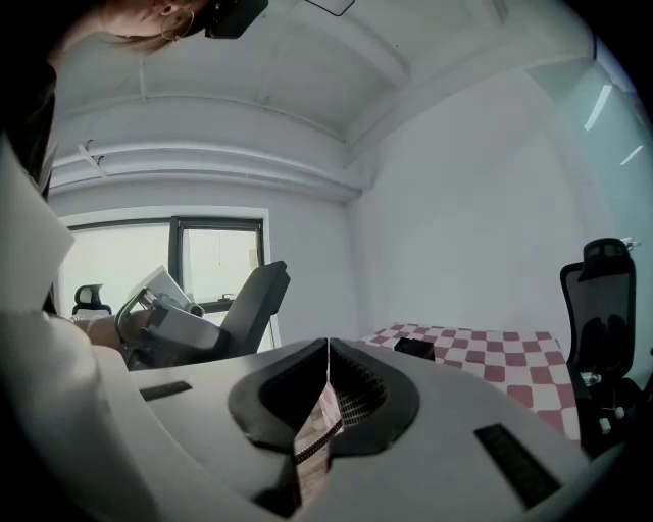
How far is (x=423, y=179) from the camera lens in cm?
115.8

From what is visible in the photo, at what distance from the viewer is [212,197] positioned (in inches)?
47.38

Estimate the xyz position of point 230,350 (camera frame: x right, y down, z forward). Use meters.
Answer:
(-0.069, 0.064, 0.090)

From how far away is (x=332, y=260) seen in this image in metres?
1.863

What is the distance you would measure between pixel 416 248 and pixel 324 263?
0.996m

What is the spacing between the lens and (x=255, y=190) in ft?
4.754

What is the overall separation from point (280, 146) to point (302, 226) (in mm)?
1033

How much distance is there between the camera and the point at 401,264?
1435mm

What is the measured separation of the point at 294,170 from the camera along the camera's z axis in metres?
1.344

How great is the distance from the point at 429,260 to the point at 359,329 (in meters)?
1.277

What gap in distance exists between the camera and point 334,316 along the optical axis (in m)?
1.757

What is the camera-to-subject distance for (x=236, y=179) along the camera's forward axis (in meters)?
1.214

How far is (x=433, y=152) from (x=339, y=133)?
1.770m

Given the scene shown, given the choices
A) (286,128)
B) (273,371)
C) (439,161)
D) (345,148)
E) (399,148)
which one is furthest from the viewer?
(345,148)

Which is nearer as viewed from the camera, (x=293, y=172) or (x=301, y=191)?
(x=293, y=172)

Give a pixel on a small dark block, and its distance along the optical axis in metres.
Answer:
(413,349), 0.390 metres

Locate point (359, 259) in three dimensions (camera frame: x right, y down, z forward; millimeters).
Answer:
(404, -14, 1936)

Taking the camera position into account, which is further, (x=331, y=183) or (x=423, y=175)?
(x=331, y=183)
